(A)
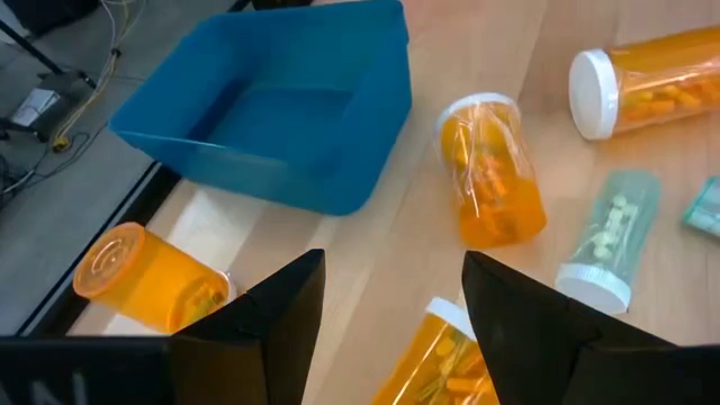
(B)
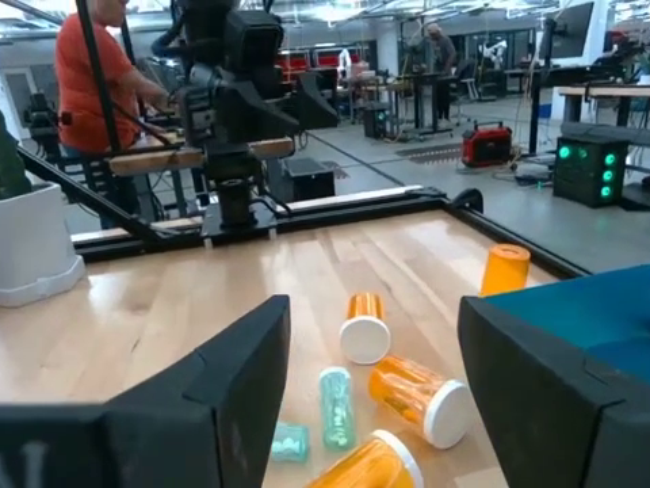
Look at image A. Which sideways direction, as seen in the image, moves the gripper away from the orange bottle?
Left
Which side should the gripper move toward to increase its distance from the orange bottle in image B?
Left
